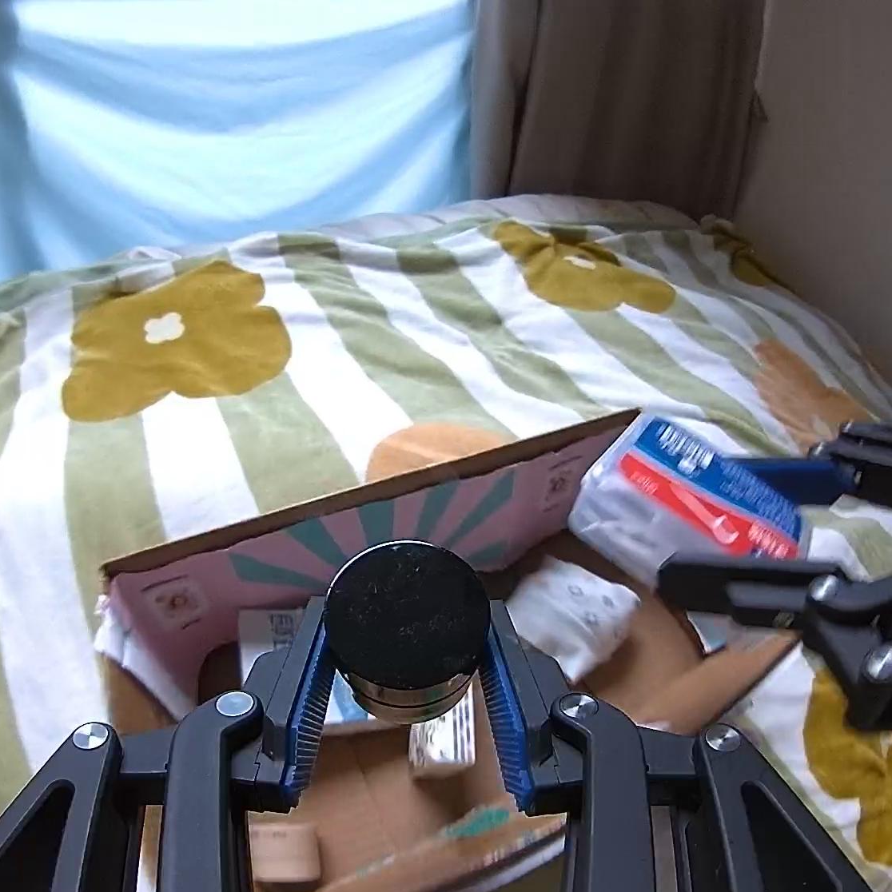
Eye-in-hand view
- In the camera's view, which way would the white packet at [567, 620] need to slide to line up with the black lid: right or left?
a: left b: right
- a
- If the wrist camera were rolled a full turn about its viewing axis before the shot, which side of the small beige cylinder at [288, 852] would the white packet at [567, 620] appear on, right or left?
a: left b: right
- b
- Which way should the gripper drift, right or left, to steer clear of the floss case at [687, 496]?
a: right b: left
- b
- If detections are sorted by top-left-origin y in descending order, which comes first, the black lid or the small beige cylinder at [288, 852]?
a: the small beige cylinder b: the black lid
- a
